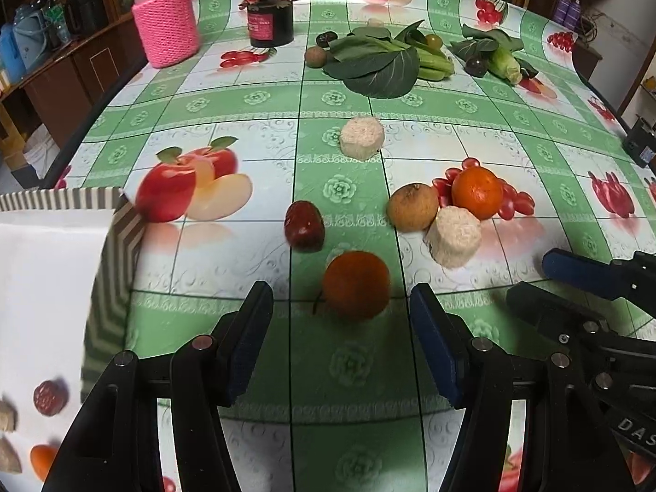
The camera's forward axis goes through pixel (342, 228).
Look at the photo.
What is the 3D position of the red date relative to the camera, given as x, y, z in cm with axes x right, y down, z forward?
(-1.9, 0.2, 14.1)
